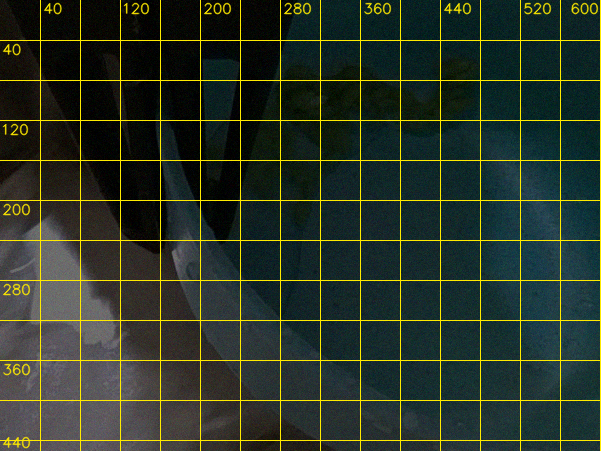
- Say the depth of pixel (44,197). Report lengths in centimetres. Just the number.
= 45.0
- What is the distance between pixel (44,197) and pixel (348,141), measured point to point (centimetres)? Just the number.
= 34.9
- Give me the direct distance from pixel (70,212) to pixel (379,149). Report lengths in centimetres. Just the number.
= 34.3
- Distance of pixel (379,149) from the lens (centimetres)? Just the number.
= 18.3
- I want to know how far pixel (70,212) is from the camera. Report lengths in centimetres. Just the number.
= 45.4
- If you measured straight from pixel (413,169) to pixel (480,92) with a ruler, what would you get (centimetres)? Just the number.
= 3.0
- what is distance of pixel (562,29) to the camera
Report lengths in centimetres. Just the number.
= 16.5
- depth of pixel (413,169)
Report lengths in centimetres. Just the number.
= 18.3
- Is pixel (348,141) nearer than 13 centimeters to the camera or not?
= Nope.
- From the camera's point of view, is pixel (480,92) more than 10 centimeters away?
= Yep.
